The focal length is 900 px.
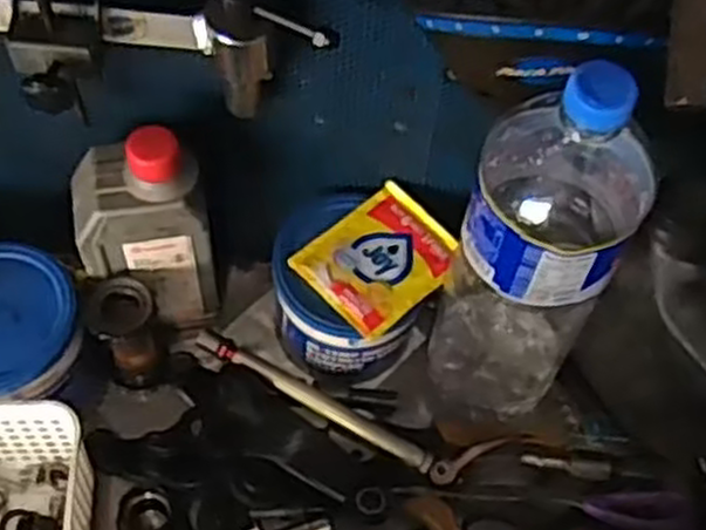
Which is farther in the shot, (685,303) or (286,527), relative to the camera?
(286,527)

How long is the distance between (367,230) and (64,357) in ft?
0.685

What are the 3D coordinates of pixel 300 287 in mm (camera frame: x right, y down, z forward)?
(-34, 15, 578)

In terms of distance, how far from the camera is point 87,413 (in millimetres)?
609

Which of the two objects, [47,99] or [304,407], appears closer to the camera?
[47,99]

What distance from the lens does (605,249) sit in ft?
1.441

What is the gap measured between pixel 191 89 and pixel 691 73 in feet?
1.308

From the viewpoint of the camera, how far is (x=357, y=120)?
571 mm

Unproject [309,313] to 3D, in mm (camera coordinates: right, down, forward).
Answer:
(-28, 31, 573)

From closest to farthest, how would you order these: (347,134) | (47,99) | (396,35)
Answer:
(47,99) < (396,35) < (347,134)

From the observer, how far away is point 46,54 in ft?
1.514

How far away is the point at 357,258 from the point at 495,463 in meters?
0.175

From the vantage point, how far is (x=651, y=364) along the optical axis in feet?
1.736

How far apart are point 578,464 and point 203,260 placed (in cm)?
28.7

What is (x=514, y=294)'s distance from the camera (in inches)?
18.75

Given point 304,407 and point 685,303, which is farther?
point 304,407

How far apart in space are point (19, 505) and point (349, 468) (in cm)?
21.6

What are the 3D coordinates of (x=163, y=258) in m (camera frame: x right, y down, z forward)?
(-0.120, -0.004, 0.574)

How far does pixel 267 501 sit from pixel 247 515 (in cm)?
1.5

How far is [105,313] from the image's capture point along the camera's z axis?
56.2 centimetres

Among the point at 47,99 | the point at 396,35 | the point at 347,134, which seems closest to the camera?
the point at 47,99

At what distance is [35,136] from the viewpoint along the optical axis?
1.970 feet

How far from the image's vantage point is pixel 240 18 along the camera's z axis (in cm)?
46.4
